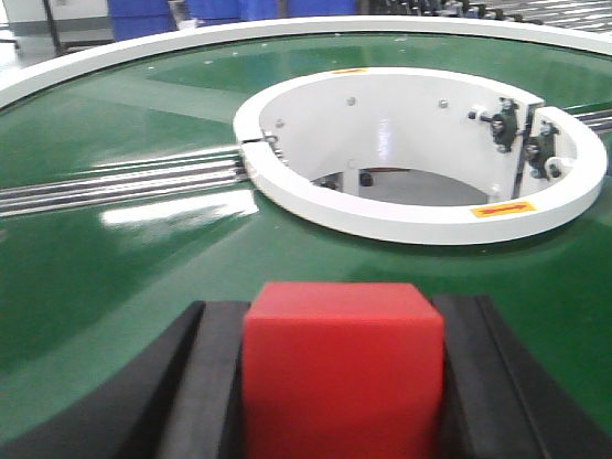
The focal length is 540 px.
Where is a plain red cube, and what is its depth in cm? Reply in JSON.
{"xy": [345, 365], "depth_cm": 9.5}
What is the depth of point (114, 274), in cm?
63.3
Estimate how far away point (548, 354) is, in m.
0.525
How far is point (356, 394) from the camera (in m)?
0.097
